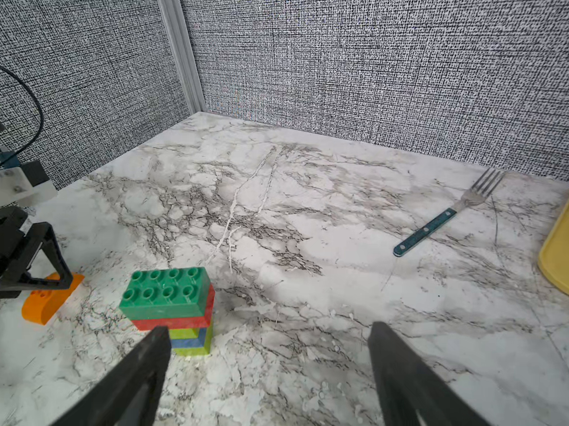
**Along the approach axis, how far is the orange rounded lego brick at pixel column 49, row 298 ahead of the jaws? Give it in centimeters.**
15.2 cm

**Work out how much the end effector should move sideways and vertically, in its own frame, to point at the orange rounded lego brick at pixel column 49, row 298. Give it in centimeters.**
left: 26.8 cm / down: 14.3 cm

